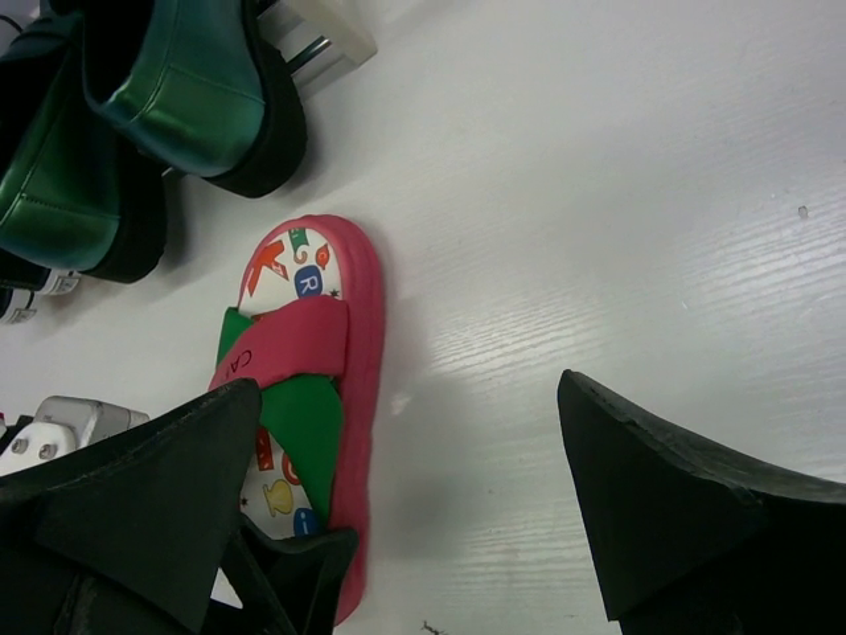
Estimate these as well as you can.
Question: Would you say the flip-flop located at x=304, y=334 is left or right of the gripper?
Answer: Left.

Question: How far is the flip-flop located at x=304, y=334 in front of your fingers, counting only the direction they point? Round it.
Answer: 4 in.

